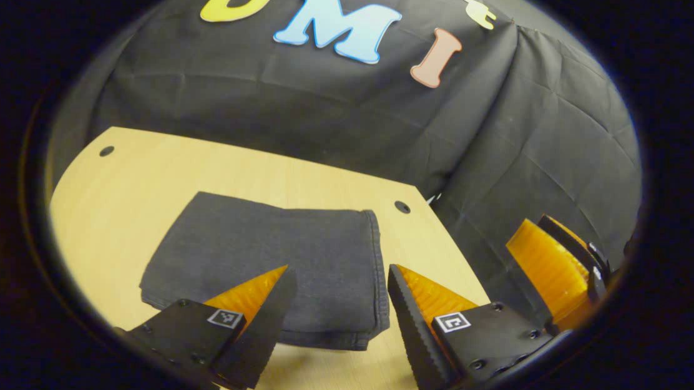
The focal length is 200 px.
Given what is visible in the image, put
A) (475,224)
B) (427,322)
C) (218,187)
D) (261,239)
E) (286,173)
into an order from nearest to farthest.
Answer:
(427,322)
(261,239)
(218,187)
(286,173)
(475,224)

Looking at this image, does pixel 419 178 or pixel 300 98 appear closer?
pixel 300 98

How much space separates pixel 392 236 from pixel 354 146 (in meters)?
0.438

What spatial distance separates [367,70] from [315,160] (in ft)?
1.425

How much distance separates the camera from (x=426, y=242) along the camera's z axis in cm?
48.5

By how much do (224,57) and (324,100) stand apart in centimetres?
42.1

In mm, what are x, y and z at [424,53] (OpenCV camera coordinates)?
(307, -610, 537)

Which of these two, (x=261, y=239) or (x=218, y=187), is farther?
(x=218, y=187)

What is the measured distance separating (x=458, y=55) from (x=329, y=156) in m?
0.754

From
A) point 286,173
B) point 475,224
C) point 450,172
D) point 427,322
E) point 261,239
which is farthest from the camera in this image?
point 450,172

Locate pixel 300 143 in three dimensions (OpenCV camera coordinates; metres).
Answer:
(-0.170, -0.214, 0.693)

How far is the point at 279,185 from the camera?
0.468 metres

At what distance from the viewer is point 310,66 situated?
0.514 meters

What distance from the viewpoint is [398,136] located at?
0.728 metres

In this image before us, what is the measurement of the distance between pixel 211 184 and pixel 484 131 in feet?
3.111

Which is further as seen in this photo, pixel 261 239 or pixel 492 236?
pixel 492 236

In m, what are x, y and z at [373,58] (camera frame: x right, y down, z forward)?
(0.096, -0.525, 0.525)

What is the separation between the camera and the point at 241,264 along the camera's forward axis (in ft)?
0.797

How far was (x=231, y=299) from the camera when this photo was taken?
0.092m

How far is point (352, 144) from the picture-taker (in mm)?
735

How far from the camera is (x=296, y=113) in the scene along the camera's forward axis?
615mm

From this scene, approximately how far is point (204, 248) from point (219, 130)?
1.858 ft

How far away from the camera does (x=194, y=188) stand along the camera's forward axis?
34.0 cm
